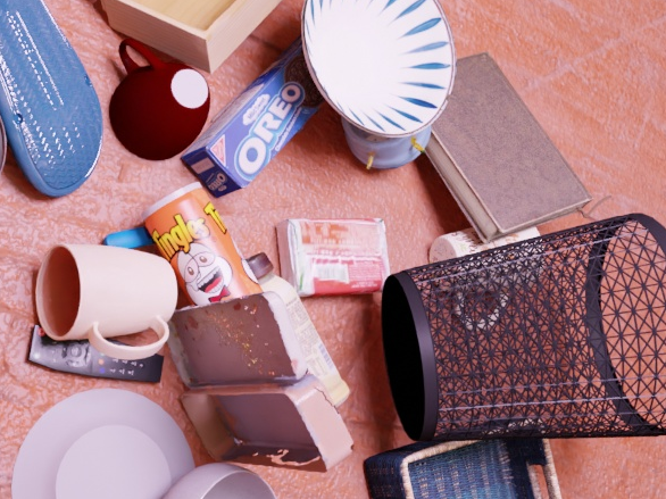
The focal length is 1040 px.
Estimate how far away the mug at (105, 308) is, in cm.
90.3
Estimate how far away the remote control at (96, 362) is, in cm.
93.4
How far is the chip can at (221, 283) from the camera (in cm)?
94.2
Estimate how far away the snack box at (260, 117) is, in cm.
102.7
